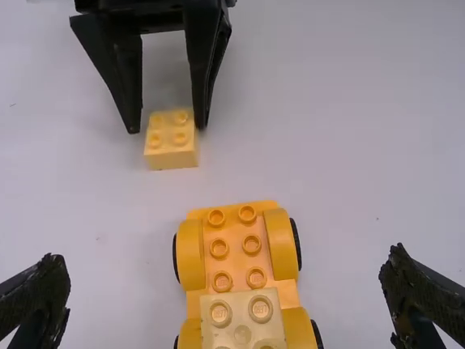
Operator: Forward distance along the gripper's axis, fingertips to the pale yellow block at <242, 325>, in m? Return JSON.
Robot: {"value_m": 0.010}
